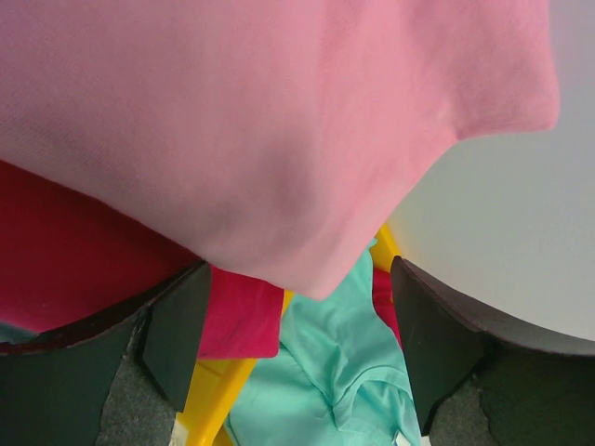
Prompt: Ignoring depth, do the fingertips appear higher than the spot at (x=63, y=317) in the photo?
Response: yep

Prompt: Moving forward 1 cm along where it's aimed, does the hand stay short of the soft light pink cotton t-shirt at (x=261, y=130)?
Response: yep

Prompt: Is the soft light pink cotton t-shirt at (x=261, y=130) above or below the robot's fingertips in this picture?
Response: above

